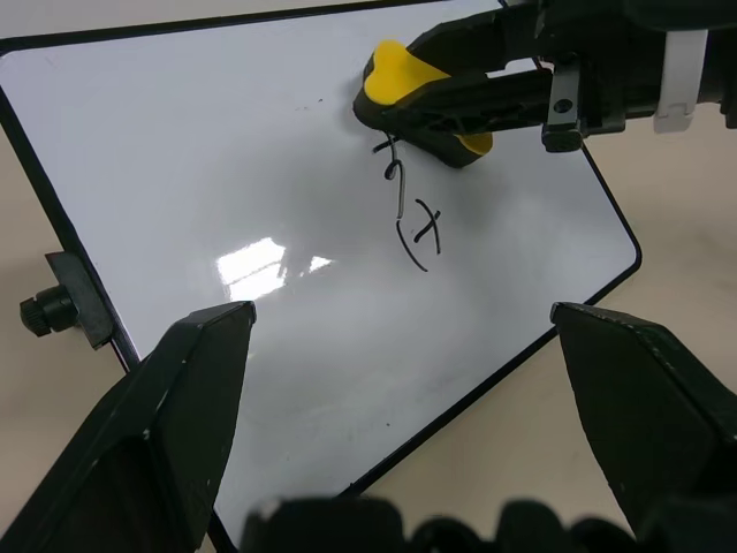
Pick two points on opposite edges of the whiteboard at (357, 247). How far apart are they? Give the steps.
Real span ≈ 17.9 cm
Edge pixels: (244, 25), (443, 414)
Apparent span = √((443 - 244)² + (414 - 25)²) = 437 px
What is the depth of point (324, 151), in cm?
18.8
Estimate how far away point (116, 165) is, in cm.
15.2
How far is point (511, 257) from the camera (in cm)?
21.9
